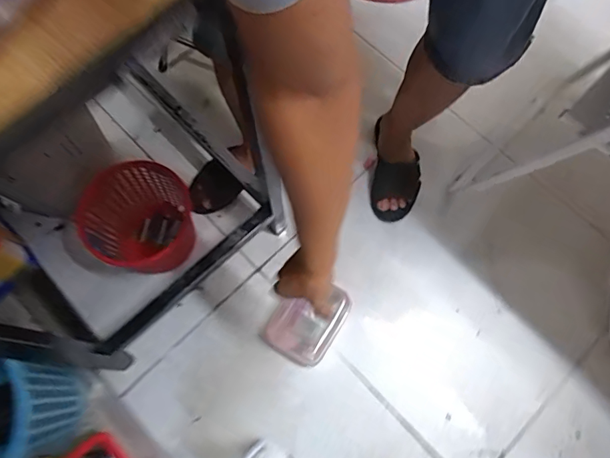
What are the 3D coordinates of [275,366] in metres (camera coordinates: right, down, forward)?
(-0.060, 0.279, 0.973)

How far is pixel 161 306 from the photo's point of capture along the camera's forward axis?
0.885 meters

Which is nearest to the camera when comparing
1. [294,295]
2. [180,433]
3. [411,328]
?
[294,295]

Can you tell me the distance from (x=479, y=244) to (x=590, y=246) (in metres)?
0.217

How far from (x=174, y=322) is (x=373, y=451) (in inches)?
18.79

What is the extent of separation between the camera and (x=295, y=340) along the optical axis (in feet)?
3.071

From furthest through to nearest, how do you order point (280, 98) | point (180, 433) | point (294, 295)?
point (180, 433) > point (294, 295) > point (280, 98)

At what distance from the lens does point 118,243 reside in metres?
1.022

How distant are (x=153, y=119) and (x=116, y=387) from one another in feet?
1.956

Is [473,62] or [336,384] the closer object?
[473,62]

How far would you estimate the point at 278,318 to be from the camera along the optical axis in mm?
956

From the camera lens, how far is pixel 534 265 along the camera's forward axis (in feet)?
3.316

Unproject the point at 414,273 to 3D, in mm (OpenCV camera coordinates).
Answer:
(240, 98, 1053)

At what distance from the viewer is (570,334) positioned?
3.172ft

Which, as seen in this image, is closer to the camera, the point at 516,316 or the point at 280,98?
the point at 280,98

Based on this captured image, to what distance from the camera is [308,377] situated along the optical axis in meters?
0.971

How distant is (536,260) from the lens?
3.323 ft

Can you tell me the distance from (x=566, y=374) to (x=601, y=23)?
91.7cm

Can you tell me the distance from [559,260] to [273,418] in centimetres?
67.1

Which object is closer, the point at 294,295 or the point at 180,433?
the point at 294,295

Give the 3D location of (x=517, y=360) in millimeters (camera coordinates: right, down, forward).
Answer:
(429, 266, 967)

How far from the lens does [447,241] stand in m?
1.062

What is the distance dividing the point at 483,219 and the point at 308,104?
774 mm
